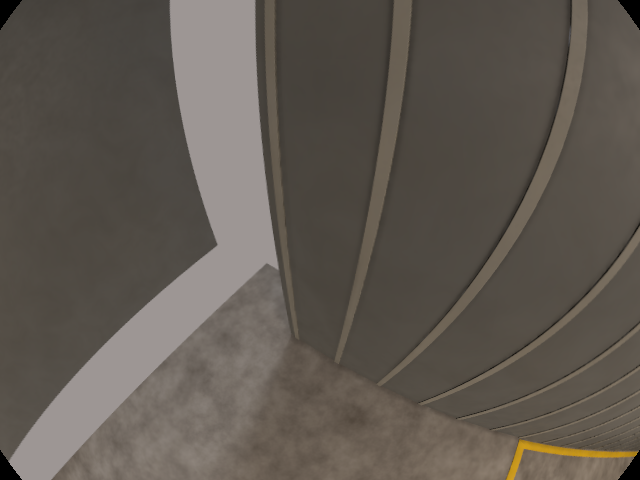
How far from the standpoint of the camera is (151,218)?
5.496ft

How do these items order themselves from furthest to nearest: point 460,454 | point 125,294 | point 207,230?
point 207,230, point 125,294, point 460,454

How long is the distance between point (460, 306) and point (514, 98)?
25.05 inches

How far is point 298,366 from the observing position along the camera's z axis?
1.603m

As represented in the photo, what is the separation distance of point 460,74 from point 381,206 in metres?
0.410

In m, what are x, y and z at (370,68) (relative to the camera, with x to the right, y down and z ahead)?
(0.117, -0.398, 0.423)

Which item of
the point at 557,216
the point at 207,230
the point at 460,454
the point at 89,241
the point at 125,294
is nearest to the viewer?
the point at 557,216

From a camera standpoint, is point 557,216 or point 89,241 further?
point 89,241

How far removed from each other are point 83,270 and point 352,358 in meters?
2.256

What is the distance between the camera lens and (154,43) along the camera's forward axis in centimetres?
95.0

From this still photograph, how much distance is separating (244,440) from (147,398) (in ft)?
2.978

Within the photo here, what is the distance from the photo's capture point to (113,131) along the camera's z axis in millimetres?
1068

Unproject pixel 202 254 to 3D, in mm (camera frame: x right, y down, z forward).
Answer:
(-1338, 165, 2391)

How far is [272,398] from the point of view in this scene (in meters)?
1.398

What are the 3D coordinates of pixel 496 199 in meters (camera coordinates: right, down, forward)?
(0.418, -0.096, 0.429)

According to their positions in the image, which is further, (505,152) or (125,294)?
(125,294)

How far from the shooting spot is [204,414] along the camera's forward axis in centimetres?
122.9

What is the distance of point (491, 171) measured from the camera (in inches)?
15.89

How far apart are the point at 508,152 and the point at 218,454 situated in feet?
7.044

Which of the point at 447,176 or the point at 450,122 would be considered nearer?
the point at 450,122

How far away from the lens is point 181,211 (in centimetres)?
194.6

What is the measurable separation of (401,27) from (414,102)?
0.180 m

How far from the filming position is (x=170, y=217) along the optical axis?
185.7 cm
